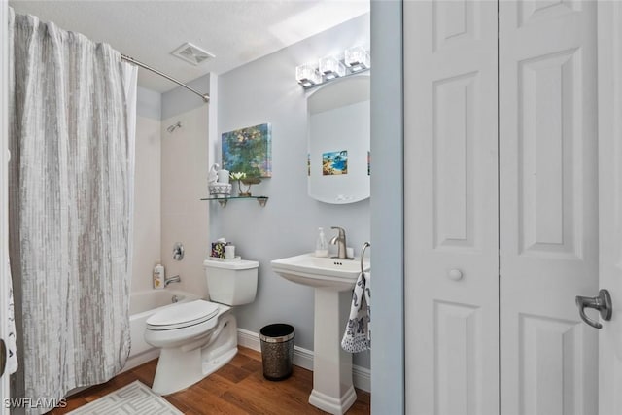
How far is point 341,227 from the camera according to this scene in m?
1.91

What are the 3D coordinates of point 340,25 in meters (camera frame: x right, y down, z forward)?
(0.20, -1.22, 1.95)

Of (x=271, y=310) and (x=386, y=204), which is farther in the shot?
(x=271, y=310)

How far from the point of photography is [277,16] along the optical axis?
1872mm

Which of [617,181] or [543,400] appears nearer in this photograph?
[617,181]

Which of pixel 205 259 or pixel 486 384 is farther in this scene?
pixel 205 259

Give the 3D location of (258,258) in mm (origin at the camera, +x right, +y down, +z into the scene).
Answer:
(-429, 409, 2344)

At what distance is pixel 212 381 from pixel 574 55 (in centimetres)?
234

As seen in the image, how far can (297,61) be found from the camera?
215 cm

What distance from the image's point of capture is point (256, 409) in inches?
63.9

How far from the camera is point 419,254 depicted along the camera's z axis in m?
0.95

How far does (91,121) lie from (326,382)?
205cm

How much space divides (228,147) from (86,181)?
42.5 inches

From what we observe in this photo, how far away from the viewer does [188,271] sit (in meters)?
2.72

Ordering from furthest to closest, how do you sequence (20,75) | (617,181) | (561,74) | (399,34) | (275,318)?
(275,318), (20,75), (399,34), (561,74), (617,181)

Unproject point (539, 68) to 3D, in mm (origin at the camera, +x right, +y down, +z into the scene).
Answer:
(626, -380, 792)

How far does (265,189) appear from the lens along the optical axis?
2.32 meters

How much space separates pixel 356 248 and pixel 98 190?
1.59m

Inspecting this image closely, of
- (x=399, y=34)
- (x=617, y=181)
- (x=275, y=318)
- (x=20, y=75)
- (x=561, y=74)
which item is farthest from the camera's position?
(x=275, y=318)

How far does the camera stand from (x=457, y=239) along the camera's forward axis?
891 mm

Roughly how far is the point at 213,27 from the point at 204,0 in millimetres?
245

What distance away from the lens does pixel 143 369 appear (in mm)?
2057

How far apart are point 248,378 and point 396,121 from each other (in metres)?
1.86
